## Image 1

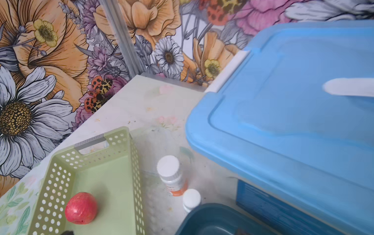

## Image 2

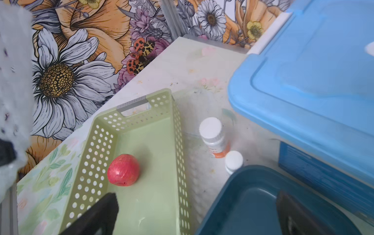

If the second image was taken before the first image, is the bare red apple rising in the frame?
no
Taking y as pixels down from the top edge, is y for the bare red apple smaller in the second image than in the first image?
yes
